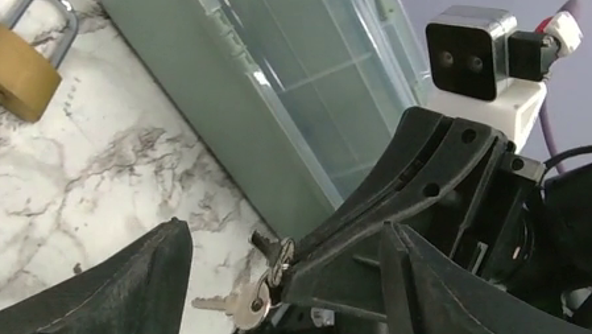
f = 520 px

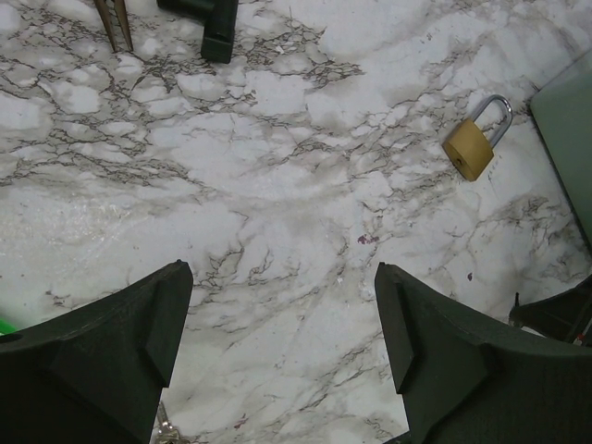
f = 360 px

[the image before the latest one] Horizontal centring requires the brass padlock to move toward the right.
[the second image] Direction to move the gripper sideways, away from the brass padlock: left.
